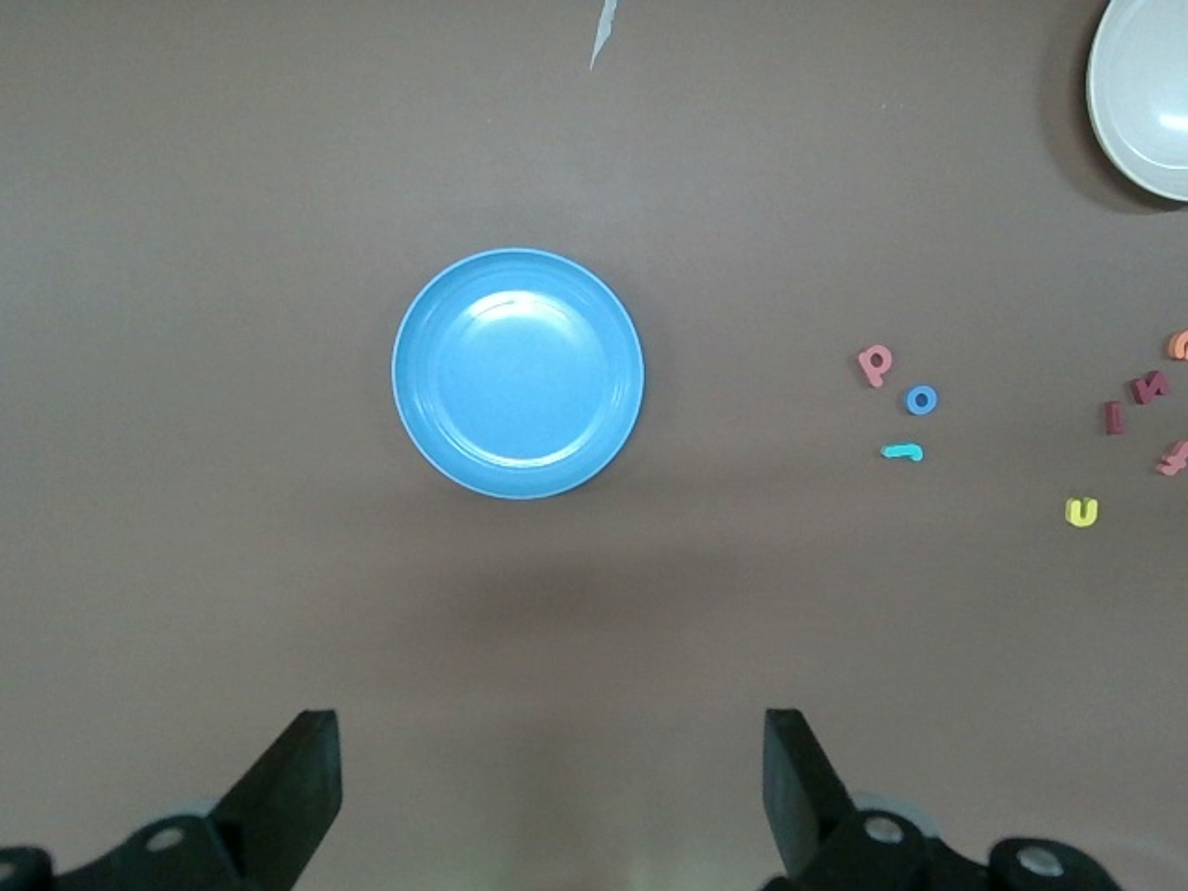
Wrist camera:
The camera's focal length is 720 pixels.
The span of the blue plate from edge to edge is 197 mm.
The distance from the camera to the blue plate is 582 mm.
